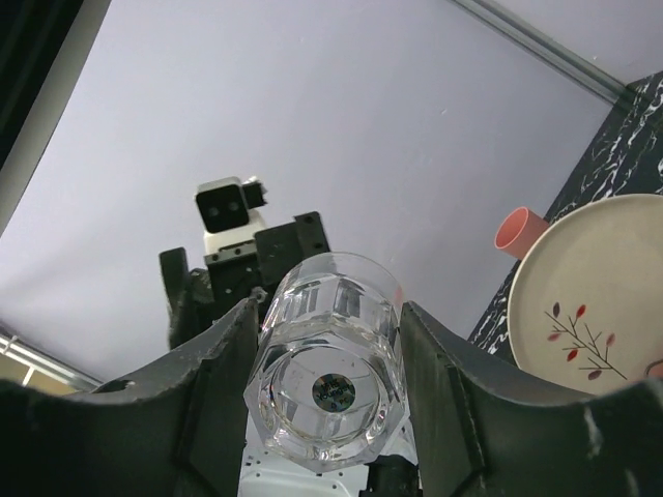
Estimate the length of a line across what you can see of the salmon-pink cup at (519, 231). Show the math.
Physical size ≈ 7.5 cm
Edges: (504, 251), (534, 213)
Apparent size = √((534 - 504)² + (251 - 213)²) = 48 px
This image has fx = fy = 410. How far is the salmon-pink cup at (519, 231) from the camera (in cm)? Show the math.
Depth = focal length · physical size / apparent size = 410 · 7.5 / 48 = 64.1 cm
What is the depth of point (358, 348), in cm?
12.1
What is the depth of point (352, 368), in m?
0.123
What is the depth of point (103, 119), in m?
0.782
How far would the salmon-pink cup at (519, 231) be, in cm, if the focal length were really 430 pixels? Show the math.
Depth = focal length · physical size / apparent size = 430 · 7.5 / 48 = 67.2 cm
